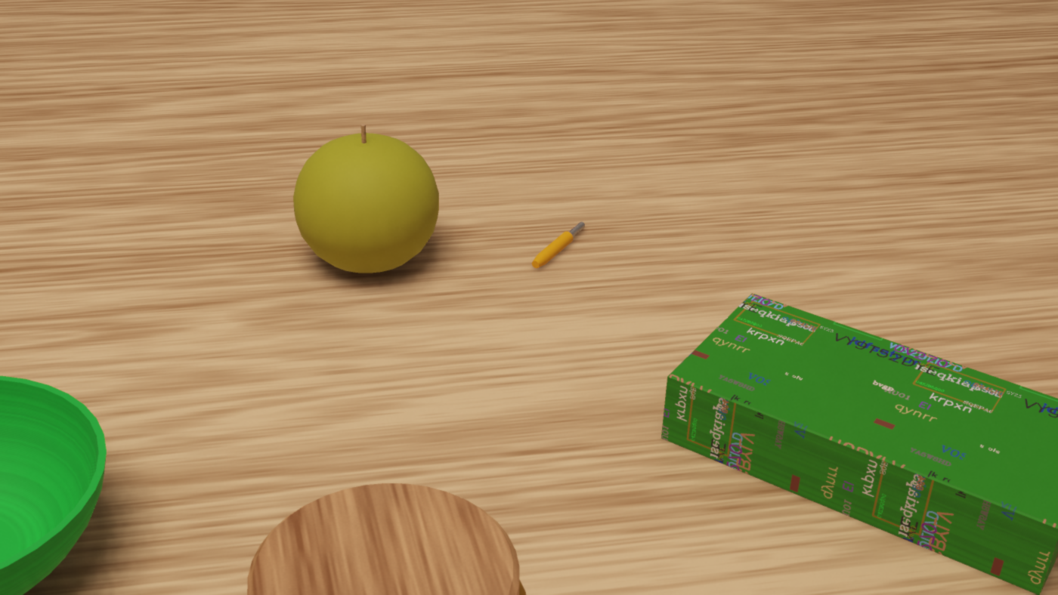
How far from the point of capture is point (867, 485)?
1.798 ft

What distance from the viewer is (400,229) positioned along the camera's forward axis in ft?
2.249

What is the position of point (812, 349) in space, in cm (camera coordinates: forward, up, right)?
(60.4, -2.4, 13.1)

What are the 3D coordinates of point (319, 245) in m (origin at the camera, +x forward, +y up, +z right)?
(0.693, 0.028, -0.112)

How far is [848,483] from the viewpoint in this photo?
1.815 ft

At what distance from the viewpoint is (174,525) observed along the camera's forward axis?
21.51 inches

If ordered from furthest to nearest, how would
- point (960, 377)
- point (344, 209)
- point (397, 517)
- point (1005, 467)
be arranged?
point (344, 209) > point (960, 377) > point (1005, 467) > point (397, 517)

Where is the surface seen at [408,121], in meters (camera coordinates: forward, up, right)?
(0.893, 0.121, -0.083)

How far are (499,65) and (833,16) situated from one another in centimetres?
30.3

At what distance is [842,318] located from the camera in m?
0.696

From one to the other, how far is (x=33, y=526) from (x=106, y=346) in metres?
0.138

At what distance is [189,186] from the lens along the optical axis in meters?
0.804

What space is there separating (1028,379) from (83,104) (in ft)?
2.089

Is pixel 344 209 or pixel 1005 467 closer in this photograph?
pixel 1005 467

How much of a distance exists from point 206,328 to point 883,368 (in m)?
0.337

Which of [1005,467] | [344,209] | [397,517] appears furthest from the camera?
[344,209]

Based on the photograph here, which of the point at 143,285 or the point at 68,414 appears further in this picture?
the point at 143,285

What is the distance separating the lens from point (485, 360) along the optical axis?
65.4cm

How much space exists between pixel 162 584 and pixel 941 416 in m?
0.333

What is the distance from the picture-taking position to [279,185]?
808 millimetres

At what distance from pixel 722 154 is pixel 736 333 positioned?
27.3 centimetres

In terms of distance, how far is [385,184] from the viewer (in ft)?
2.226
